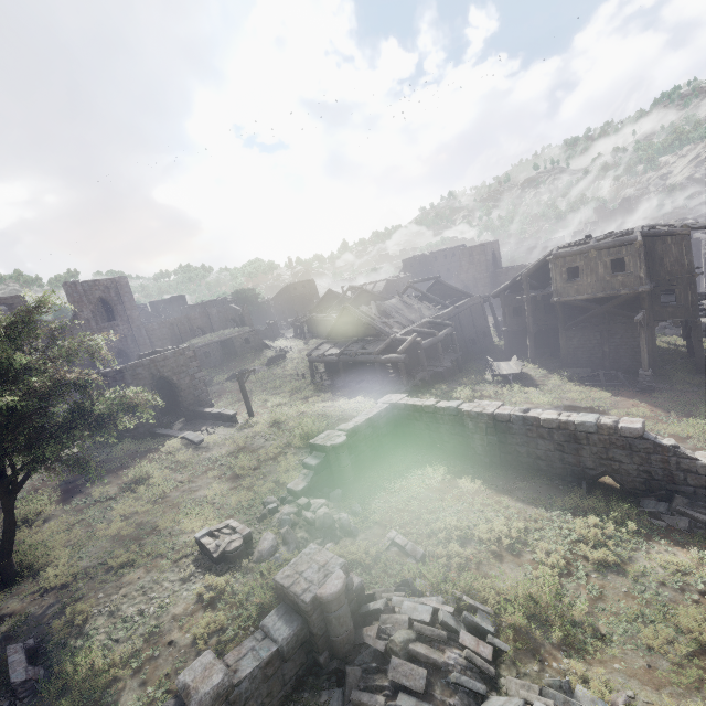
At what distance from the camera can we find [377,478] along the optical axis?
1502cm

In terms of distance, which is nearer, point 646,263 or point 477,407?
point 477,407

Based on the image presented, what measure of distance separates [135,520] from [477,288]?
54204 mm

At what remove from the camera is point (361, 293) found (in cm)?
4628

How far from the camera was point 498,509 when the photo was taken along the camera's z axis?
39.9ft

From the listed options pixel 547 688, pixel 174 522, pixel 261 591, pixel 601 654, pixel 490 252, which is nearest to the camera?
pixel 547 688

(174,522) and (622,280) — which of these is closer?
(174,522)

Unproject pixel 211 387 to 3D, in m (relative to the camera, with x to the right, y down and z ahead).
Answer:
(-14.04, 3.44, 34.97)

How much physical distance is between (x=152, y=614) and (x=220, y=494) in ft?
19.7

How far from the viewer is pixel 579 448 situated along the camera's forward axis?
1276 centimetres

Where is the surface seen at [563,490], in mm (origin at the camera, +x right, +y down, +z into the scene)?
(7567, 4945, 12711)

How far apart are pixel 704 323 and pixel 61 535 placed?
47.0 meters

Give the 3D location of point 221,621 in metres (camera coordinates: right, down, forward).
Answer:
(-3.45, 7.02, 9.23)

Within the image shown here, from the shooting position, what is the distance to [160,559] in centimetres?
1176

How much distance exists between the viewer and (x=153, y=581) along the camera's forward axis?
1079cm

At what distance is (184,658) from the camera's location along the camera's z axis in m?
8.34

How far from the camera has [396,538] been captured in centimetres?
1119

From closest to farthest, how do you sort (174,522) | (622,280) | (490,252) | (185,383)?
(174,522) < (622,280) < (185,383) < (490,252)

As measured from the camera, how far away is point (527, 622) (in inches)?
323

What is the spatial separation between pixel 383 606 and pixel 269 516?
6026 mm

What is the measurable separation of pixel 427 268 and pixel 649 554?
66.3 metres

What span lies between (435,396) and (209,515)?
15175 mm
